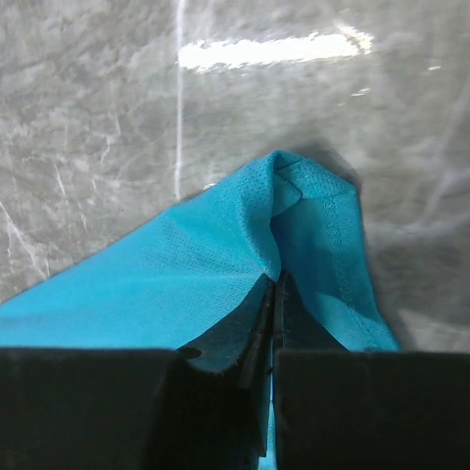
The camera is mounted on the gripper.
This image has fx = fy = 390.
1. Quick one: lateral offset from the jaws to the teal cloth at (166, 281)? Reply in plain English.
6 cm to the left or so.
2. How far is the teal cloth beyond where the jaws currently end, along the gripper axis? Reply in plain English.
Estimated 2 cm.
